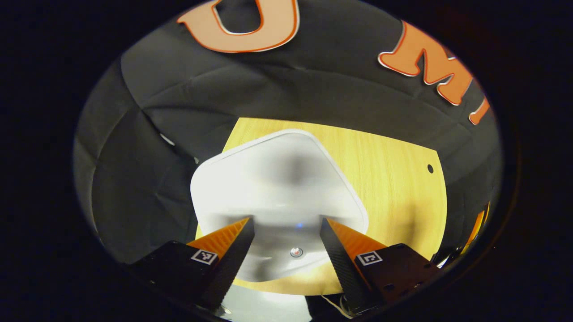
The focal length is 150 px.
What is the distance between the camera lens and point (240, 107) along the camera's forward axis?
0.459 metres

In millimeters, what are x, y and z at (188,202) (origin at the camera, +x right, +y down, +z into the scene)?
(-553, 257, 658)

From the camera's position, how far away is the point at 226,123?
56.7 centimetres

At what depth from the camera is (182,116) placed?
1.478ft

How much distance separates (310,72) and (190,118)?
500mm

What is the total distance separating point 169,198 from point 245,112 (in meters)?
0.605

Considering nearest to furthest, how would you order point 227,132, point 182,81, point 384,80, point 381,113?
point 384,80
point 182,81
point 381,113
point 227,132

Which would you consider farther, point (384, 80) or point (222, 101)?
point (222, 101)

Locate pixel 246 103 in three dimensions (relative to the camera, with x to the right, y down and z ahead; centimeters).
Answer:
(-13.1, -23.1, 44.0)

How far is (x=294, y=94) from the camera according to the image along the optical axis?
0.379 m

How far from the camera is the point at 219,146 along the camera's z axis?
689 millimetres

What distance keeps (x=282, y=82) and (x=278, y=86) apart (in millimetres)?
16

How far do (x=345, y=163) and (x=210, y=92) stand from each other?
53.3 cm

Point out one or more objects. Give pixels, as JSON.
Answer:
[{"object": "flat-down white lid", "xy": [277, 187]}]

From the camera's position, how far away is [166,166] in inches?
20.54

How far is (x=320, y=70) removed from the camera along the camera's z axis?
0.277m

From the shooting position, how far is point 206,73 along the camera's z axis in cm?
28.4

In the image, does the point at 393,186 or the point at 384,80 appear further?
the point at 393,186
